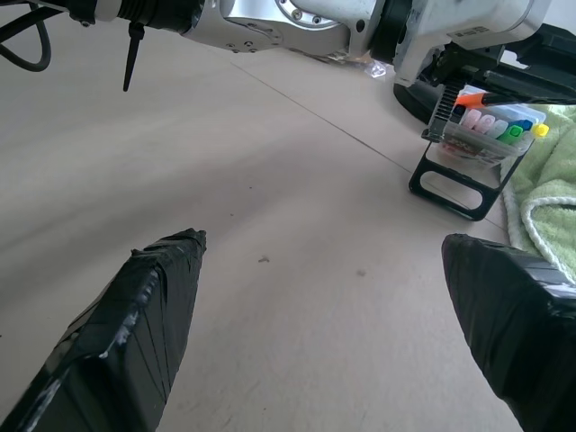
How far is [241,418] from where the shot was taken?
185 millimetres

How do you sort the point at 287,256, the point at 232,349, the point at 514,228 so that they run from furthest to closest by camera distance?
the point at 514,228
the point at 287,256
the point at 232,349

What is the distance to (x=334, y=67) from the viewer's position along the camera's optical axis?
0.550 metres

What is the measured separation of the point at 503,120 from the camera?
0.964 feet

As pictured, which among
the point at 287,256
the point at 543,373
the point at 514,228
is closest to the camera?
the point at 543,373

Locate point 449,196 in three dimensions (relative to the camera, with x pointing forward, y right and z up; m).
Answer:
(0.359, 0.169, 0.019)

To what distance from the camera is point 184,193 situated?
0.978 feet

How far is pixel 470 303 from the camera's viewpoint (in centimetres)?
8.5

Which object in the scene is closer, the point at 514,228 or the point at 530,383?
the point at 530,383

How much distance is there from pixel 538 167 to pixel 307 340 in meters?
0.340

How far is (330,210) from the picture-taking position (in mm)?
318

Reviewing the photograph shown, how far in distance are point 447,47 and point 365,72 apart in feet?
1.154

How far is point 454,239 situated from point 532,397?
43 millimetres

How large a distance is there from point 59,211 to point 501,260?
0.281 meters

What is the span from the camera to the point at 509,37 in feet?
0.596

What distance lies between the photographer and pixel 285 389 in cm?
20.0

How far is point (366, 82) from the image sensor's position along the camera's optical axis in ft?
1.755

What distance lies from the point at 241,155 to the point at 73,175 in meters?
0.147

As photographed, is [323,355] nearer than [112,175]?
Yes

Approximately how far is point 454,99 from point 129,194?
0.269 metres

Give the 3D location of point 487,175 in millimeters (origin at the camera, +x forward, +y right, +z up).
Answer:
(350, 203, 40)

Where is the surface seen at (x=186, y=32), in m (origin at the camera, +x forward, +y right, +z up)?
(0.232, -0.063, 0.120)
